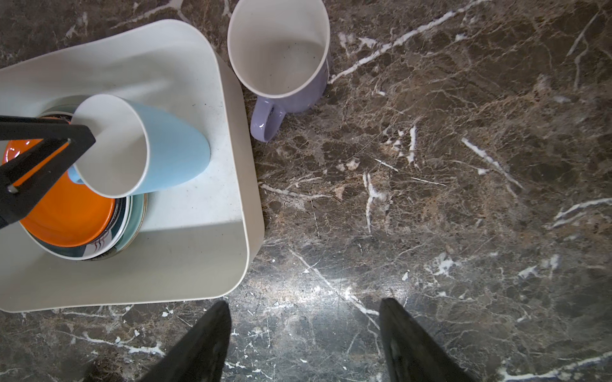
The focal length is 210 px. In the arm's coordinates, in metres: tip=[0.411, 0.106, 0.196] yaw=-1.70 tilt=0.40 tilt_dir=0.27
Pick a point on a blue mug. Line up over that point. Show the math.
Blue mug: at (149, 152)
Going straight down, the gripper lands at: (326, 217)
Gap right in the image ≈ -0.144 m
Gap up in the image ≈ 0.071 m
Image right, in the arm's axes = (cos(yaw), sin(yaw)) = (cos(-1.70), sin(-1.70)) = (-0.129, -0.992)
Image up, in the arm's axes = (-sin(yaw), cos(yaw)) = (0.992, -0.129)
Move = gap right * image right + gap up * image up = -0.144 * (-0.129, -0.992) + 0.071 * (0.992, -0.129) = (0.089, 0.134) m
Goal = tip + move = (0.411, 0.106) + (0.089, 0.134) = (0.500, 0.240) m
Length of the move = sqrt(0.089^2 + 0.134^2) = 0.161 m
Lined up before moving (within 0.02 m)? 0.161 >= 0.02, so no
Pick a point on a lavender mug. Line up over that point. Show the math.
Lavender mug: at (279, 31)
Going straight down, the gripper lands at: (326, 217)
Gap right in the image ≈ -0.051 m
Gap up in the image ≈ 0.195 m
Image right, in the arm's axes = (cos(yaw), sin(yaw)) = (cos(-1.70), sin(-1.70)) = (-0.129, -0.992)
Image up, in the arm's axes = (-sin(yaw), cos(yaw)) = (0.992, -0.129)
Move = gap right * image right + gap up * image up = -0.051 * (-0.129, -0.992) + 0.195 * (0.992, -0.129) = (0.200, 0.025) m
Goal = tip + move = (0.411, 0.106) + (0.200, 0.025) = (0.611, 0.131) m
Length of the move = sqrt(0.200^2 + 0.025^2) = 0.202 m
Lined up before moving (within 0.02 m)? 0.202 >= 0.02, so no
